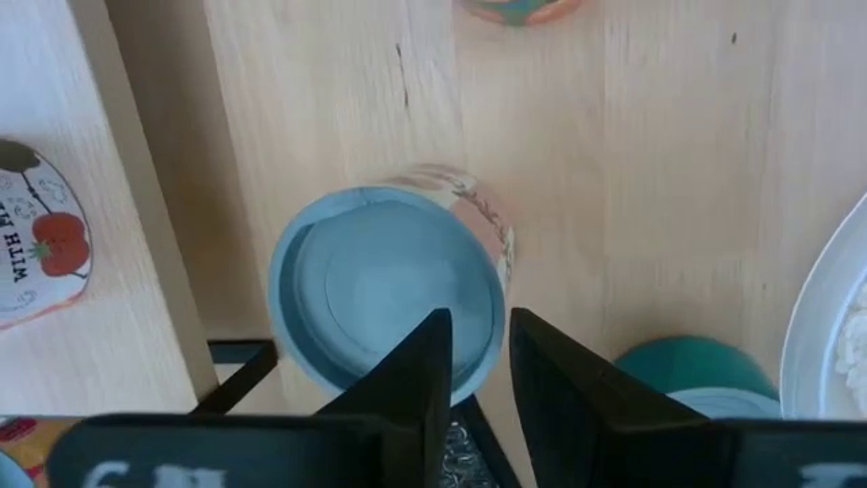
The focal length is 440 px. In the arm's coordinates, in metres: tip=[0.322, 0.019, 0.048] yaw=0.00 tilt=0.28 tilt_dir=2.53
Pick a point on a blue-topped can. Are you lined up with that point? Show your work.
Blue-topped can: pixel (384, 282)
Spot straight below the gripper: (480, 320)
Error right in the picture ≈ -0.026 m
Error up in the picture ≈ 0.009 m
Picture right, in the arm's axes = (cos(yaw), sin(yaw)) = (cos(0.00), sin(0.00)) = (1.000, 0.000)
Picture up, in the arm's axes = (-sin(yaw), cos(yaw)) = (0.000, 1.000)
Move = error right * picture right + error up * picture up = -0.026 * (1.000, 0.000) + 0.009 * (0.000, 1.000) = (-0.026, 0.009) m
Target = tip + move = (0.322, 0.019) + (-0.026, 0.009) = (0.296, 0.028) m
Distance to move = sqrt((-0.026)^2 + 0.009^2) = 0.028 m
Lined up (within 0.02 m)? 0.028 >= 0.02, so no
